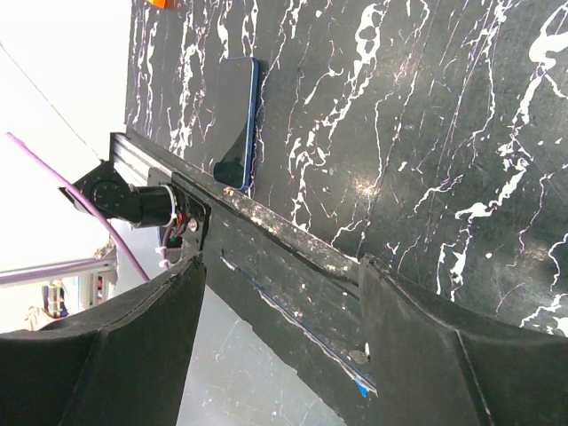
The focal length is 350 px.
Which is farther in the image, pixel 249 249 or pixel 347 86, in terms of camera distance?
pixel 249 249

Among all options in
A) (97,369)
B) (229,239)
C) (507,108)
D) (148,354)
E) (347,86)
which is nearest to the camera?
(97,369)

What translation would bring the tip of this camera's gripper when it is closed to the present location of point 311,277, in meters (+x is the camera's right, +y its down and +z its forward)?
(0.029, 0.041, 0.198)

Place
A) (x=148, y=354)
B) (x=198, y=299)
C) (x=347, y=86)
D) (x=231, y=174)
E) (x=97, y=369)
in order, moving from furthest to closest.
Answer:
(x=231, y=174) > (x=347, y=86) > (x=198, y=299) > (x=148, y=354) > (x=97, y=369)

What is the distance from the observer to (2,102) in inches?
23.50

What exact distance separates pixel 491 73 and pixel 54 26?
696mm

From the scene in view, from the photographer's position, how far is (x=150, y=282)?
0.110 m

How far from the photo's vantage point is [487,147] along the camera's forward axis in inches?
8.66

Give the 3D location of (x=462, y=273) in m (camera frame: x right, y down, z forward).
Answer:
(0.122, 0.039, 0.237)

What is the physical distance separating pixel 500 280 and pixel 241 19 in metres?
0.366

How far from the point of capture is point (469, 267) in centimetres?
23.4

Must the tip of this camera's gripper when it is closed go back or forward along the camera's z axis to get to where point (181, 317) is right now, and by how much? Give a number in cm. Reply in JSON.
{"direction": "back", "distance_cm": 3.4}

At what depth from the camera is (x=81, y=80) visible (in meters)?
0.654

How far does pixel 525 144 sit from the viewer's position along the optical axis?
0.205 metres

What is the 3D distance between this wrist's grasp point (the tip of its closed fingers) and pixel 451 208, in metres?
0.150

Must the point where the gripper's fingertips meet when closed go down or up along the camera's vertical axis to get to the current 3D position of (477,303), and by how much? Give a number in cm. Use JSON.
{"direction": "down", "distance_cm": 3.8}

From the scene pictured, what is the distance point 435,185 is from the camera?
9.70 inches

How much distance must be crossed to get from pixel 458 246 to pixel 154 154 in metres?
0.513

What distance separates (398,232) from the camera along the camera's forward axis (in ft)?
0.886

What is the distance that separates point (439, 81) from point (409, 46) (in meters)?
0.037

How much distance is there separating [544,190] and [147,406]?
0.226m

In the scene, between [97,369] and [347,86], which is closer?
[97,369]

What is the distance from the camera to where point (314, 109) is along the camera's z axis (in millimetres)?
323

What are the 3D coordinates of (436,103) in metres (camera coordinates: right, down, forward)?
(0.106, -0.079, 0.241)

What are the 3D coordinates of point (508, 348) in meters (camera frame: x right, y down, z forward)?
(0.032, 0.019, 0.050)

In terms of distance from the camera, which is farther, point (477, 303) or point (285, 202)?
point (285, 202)

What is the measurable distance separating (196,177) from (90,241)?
0.433 m
